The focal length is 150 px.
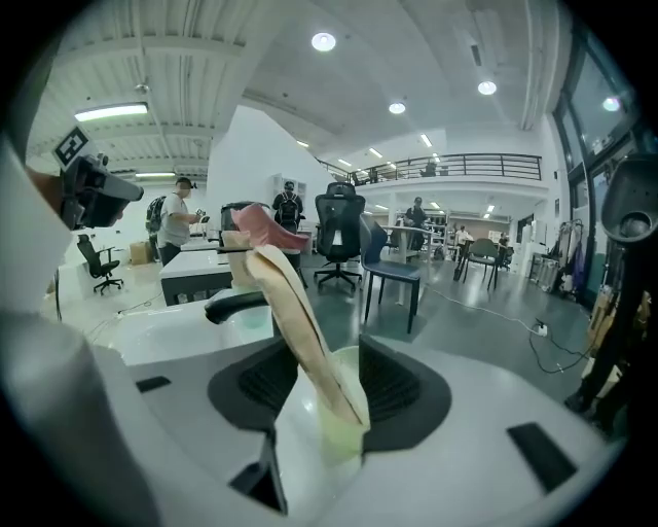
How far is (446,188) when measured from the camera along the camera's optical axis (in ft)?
13.033

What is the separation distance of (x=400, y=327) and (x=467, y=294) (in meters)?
1.409

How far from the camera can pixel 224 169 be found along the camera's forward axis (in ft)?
7.059

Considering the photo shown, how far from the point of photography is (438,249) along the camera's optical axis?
4.303 meters

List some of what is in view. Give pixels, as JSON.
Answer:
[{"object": "pale green cup", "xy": [343, 425]}, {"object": "cream toothbrush", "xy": [288, 299]}]

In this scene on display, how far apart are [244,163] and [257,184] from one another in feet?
1.723

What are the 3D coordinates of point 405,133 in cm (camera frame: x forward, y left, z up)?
(483.9, -314.4, 523.0)

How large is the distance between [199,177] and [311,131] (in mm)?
5268

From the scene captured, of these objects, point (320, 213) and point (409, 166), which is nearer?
point (320, 213)

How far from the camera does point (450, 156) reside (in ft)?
12.352

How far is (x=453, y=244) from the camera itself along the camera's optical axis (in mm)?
4510

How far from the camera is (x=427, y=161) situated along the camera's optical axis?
5.154 m

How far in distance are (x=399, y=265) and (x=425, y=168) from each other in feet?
19.083

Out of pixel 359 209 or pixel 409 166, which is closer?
pixel 359 209

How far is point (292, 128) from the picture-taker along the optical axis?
5788mm

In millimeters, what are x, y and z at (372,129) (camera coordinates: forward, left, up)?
(5192, -1865, 5561)

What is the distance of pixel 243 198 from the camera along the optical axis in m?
2.724

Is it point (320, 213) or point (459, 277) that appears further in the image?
point (459, 277)
